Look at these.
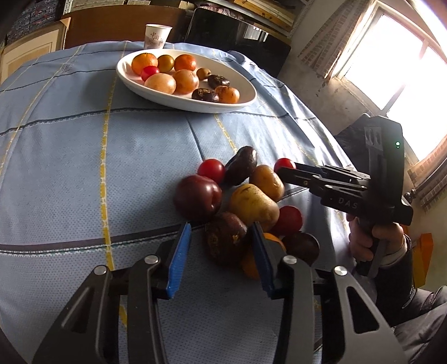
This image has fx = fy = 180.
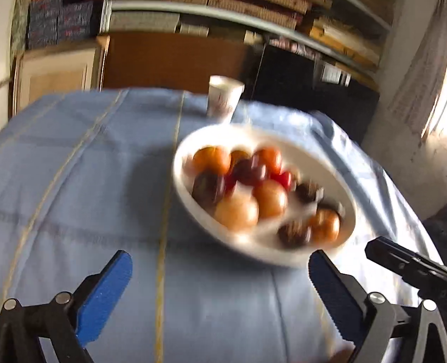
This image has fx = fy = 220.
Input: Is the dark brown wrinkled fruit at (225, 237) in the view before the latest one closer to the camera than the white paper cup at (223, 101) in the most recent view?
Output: Yes.
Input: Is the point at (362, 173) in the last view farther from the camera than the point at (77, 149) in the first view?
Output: Yes.
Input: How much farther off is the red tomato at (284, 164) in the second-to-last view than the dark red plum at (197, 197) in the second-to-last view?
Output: 85 mm.
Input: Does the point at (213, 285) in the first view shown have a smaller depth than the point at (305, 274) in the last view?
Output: Yes.
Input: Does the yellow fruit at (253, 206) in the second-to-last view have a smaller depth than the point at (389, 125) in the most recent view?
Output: Yes.
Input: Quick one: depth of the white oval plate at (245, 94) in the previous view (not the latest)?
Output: 300 mm.
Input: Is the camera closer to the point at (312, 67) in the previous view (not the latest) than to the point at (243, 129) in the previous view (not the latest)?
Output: No.
